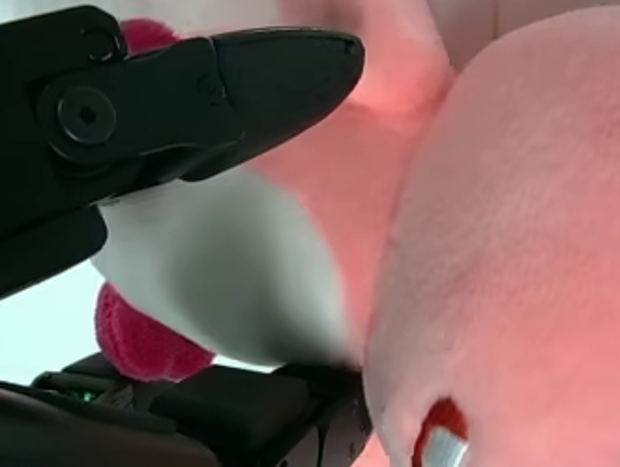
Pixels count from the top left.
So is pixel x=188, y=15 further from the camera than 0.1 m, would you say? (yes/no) Yes.
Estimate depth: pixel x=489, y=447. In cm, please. 9.8 cm.
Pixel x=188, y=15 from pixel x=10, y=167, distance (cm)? 11.6 cm.
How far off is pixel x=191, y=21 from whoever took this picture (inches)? 7.2 in.
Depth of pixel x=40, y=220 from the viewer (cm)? 8.0 cm.
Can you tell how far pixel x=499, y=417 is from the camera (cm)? 9.8 cm.
